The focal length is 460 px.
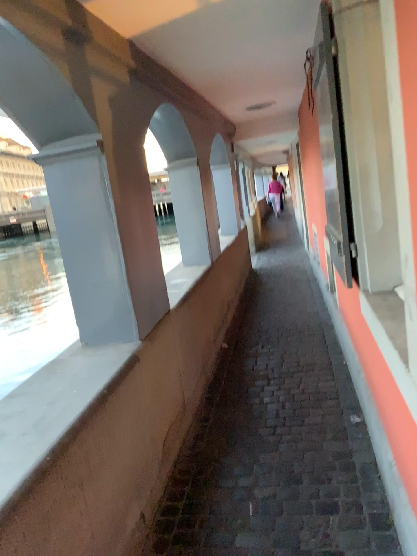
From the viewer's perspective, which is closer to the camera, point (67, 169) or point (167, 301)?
point (67, 169)

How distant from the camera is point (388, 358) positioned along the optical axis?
1.64 metres

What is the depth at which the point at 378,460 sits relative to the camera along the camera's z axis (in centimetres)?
176

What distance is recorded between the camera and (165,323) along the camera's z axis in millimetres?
2639

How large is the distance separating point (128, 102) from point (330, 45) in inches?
38.8

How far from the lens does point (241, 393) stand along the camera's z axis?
318 centimetres

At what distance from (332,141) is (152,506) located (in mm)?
1824

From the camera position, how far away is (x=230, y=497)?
2094 mm

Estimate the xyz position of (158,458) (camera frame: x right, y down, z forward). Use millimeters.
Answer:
(-234, 890, 2207)

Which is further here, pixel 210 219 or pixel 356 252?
pixel 210 219

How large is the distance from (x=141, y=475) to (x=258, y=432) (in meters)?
0.87

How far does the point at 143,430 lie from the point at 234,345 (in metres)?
2.15

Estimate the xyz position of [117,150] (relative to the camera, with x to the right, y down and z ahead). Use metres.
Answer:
(-0.43, -0.58, 2.20)

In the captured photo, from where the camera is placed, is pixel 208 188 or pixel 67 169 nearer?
pixel 67 169

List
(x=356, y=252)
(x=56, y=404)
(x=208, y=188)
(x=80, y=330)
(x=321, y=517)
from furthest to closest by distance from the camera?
(x=208, y=188) > (x=80, y=330) > (x=356, y=252) > (x=321, y=517) > (x=56, y=404)

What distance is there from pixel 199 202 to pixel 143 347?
2.44 m

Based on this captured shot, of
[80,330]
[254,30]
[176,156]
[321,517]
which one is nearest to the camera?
[321,517]

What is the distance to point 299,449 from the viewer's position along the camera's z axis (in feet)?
7.80

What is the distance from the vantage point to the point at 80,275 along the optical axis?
2.23 m

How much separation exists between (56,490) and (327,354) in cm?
267

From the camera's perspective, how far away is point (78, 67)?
6.19ft

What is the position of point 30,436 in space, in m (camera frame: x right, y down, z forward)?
(-0.55, 0.52, 1.45)

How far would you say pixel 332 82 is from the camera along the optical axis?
2.04 metres
